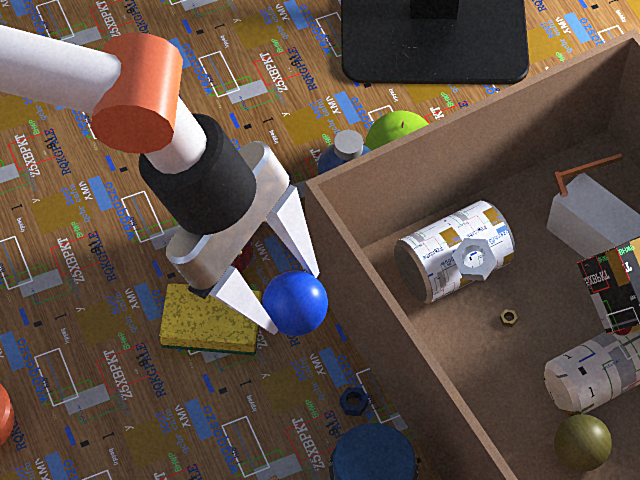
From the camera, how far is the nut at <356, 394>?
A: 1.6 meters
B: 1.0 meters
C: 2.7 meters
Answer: A
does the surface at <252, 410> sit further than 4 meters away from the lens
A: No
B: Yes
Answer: A
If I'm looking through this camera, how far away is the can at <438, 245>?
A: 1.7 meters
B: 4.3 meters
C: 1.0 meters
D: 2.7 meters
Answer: A
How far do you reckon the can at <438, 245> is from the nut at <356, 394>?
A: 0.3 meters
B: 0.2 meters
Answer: B
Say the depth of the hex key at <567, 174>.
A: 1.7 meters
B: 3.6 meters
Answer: A
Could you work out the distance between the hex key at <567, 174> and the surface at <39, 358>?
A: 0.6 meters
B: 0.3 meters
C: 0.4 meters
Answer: A
